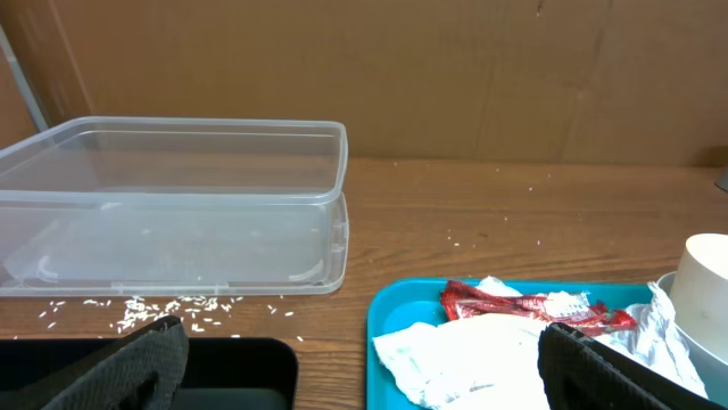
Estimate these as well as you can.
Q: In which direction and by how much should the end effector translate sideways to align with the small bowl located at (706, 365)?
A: Right by 22.3 cm
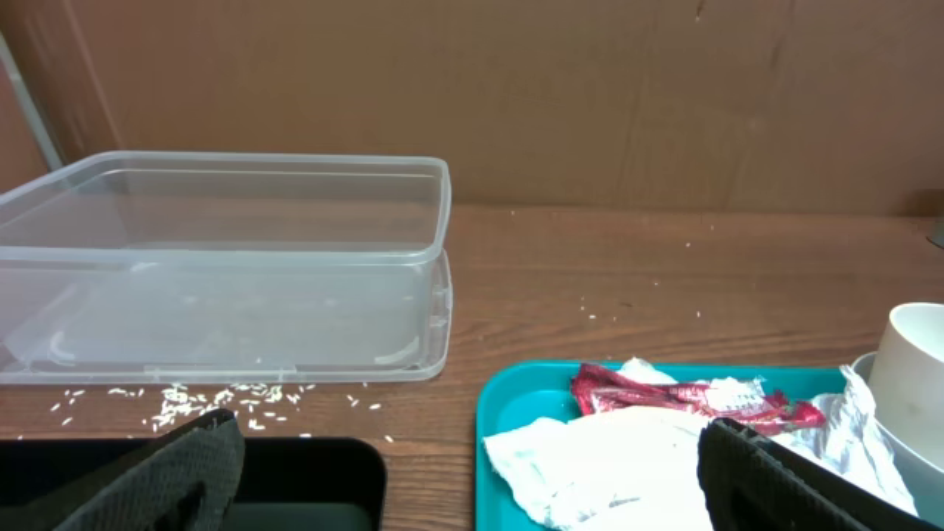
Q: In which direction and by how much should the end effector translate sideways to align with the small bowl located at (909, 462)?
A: Right by 22.2 cm
